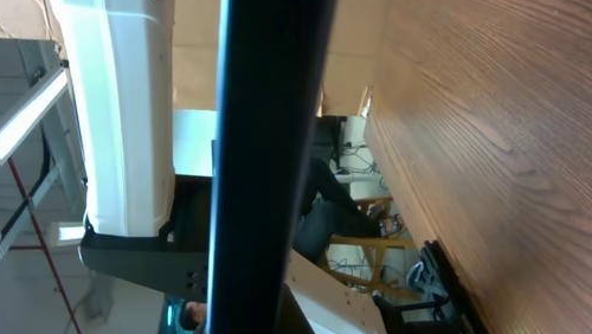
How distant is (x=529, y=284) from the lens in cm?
41.8

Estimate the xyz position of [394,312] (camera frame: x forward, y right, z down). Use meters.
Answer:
(0.479, 0.119, 0.176)

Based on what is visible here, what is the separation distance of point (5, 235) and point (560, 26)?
4.131 metres

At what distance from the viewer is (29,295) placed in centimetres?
396.7

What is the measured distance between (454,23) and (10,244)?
157.54 inches

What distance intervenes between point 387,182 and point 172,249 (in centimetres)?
59.4

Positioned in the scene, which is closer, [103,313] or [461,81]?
[461,81]

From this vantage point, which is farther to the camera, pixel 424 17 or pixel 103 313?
pixel 103 313

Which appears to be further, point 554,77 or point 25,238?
point 25,238

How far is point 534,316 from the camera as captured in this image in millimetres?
414

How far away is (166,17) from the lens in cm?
20.3

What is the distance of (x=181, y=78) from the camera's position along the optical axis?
2.881 ft

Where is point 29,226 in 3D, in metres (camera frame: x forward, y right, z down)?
(3.963, -2.908, 0.654)

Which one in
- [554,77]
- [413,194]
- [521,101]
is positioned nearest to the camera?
[554,77]

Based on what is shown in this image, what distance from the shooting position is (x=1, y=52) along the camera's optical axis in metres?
3.413

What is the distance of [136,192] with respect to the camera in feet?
0.821

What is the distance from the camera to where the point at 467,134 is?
52.5 cm

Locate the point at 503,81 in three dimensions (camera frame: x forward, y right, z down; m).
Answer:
(0.453, 0.236, -0.098)

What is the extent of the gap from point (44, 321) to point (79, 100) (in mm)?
5225

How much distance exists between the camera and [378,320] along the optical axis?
1.419 feet

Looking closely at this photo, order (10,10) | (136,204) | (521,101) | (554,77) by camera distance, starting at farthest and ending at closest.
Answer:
(10,10) > (521,101) > (554,77) > (136,204)

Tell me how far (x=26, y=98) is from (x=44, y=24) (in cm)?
316.2

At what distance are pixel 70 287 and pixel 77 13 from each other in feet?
18.031
